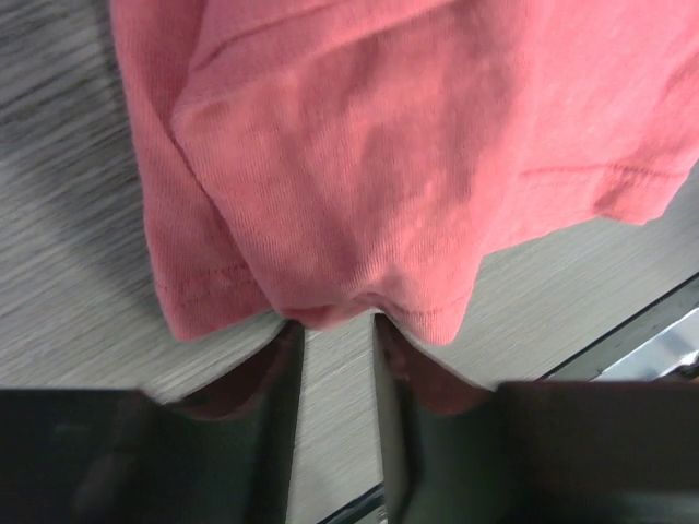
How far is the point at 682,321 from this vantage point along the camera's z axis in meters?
0.516

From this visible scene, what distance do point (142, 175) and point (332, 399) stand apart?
0.492 ft

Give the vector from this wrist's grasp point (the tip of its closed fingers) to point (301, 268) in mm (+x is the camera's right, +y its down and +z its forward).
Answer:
(-9, -17, -40)

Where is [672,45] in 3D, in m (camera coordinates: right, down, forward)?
(0.105, -0.072, 0.139)

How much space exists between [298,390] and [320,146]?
6.6cm

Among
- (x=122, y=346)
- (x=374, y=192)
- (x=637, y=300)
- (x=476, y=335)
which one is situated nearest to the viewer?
(x=374, y=192)

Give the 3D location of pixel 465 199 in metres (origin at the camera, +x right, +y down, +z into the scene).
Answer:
(0.027, -0.015, 0.101)

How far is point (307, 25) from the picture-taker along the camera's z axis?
66mm

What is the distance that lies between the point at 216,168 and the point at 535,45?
0.233 ft

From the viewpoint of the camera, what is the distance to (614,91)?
0.140m

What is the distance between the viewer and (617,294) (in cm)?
32.6

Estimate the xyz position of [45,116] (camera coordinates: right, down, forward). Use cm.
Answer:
(-5.4, -2.6, 7.4)

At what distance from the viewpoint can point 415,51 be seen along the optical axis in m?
0.084

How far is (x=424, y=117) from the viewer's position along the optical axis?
3.61 inches

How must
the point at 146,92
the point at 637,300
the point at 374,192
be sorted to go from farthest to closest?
the point at 637,300 > the point at 374,192 > the point at 146,92

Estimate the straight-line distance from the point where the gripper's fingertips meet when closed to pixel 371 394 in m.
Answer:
0.094

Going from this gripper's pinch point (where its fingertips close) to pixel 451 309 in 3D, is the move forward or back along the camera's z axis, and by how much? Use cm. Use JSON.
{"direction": "back", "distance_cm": 2.5}

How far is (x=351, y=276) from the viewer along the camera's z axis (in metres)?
0.110

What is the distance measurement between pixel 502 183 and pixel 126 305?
0.100 meters

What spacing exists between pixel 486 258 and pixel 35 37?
6.50 inches

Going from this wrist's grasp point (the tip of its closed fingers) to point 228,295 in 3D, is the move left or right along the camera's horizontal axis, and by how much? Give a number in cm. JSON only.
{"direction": "left", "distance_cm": 3.0}

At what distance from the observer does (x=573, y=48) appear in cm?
11.8

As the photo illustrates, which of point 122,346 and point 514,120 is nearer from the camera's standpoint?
point 514,120

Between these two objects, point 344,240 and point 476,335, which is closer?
point 344,240

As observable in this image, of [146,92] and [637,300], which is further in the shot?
[637,300]

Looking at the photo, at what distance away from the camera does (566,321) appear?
1.011ft

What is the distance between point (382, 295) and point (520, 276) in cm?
12.3
